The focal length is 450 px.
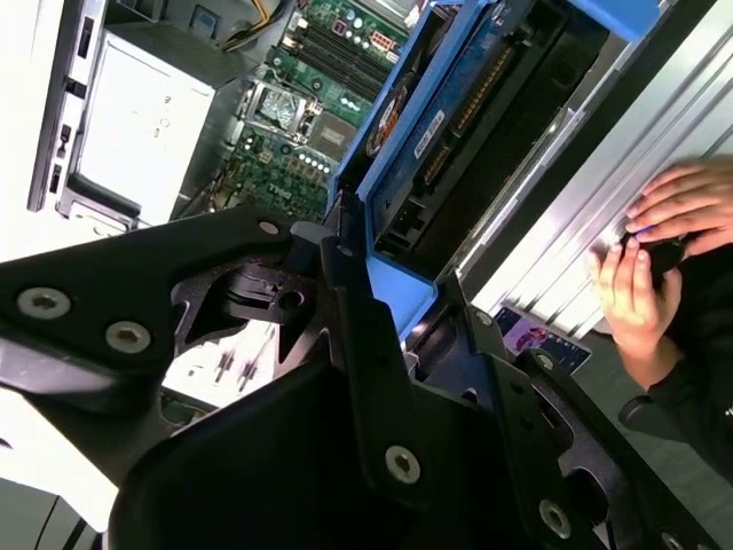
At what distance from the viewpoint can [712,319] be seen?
1.952 ft

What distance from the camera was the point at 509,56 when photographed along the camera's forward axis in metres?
0.12

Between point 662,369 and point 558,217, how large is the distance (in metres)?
0.27

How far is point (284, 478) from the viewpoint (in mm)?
62

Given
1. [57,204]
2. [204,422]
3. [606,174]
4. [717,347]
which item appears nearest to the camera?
[204,422]

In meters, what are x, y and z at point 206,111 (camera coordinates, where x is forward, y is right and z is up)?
(0.333, -0.116, 0.119)

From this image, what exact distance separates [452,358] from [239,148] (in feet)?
1.41

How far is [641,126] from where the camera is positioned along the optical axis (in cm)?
48.6

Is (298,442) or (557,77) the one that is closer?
(298,442)

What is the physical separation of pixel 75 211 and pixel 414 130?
1.075ft

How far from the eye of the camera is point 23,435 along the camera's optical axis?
0.212 feet

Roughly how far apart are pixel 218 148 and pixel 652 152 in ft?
1.54

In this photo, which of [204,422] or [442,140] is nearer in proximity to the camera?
[204,422]

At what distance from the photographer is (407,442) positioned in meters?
0.07

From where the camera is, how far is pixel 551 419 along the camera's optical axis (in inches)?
4.37

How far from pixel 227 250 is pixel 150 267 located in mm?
17

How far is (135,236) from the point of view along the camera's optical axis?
0.276 feet

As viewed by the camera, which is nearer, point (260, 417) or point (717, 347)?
point (260, 417)

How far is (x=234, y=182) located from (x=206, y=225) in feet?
1.42

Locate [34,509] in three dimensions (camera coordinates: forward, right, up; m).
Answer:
(1.126, -0.827, -0.593)

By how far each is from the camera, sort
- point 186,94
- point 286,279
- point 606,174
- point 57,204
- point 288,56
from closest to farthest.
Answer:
point 286,279 < point 186,94 < point 57,204 < point 288,56 < point 606,174

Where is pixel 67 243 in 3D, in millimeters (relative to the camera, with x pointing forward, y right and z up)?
(383, -254, 25)

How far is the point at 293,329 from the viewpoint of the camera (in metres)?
0.11
